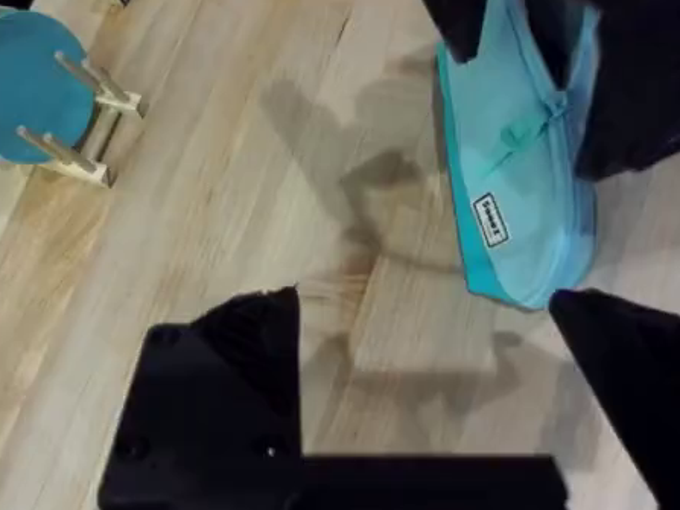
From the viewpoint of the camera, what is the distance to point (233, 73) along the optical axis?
1.542 ft

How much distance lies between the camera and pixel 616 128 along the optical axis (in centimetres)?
23.3

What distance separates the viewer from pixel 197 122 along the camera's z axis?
1.521 ft

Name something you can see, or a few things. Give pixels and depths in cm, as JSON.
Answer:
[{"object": "pouch", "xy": [513, 163], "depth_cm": 33.8}, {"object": "wooden stand", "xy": [102, 131], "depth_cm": 47.1}]

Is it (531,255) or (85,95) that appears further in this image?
(85,95)

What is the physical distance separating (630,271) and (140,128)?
0.394 metres

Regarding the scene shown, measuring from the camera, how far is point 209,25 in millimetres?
487

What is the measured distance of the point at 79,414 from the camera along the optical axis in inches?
16.23

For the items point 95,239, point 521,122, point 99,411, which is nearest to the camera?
point 521,122

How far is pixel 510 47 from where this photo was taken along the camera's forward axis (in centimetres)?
33.7

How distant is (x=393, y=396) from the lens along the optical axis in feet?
1.255

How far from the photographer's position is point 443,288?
397 mm

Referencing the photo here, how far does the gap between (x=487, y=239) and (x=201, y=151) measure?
9.51 inches

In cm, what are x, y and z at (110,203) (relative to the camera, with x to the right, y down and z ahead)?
(-19.4, -4.4, 45.7)

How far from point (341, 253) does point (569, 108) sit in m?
0.178

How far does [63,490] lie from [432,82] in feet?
1.374

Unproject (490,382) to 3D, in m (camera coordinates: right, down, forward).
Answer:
(0.100, 0.085, 0.376)
